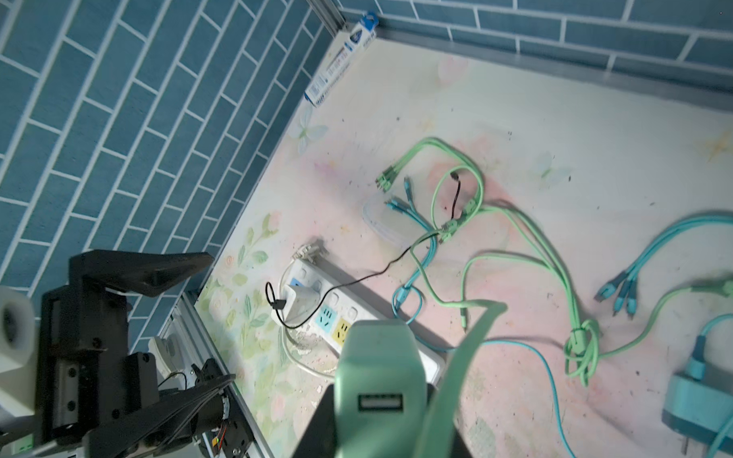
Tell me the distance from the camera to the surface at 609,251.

11.6 inches

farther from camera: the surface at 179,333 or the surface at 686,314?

the surface at 179,333

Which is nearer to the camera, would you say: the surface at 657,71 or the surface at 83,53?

the surface at 657,71

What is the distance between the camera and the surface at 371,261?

17.8 inches

